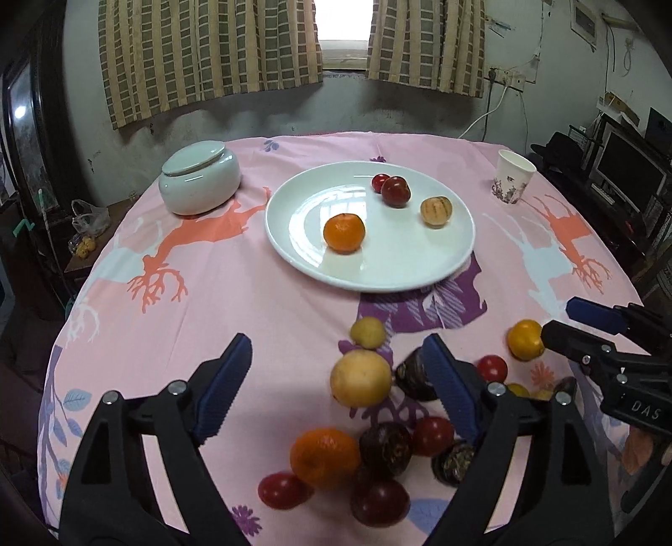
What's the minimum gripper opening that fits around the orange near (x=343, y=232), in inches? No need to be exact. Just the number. 2
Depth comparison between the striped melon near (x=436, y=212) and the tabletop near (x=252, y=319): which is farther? striped melon
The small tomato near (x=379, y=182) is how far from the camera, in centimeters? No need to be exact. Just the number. 36
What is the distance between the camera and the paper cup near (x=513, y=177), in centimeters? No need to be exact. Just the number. 32
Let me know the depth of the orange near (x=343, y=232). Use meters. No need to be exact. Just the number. 0.26
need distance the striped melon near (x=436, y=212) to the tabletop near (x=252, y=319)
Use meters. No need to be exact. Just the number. 0.24
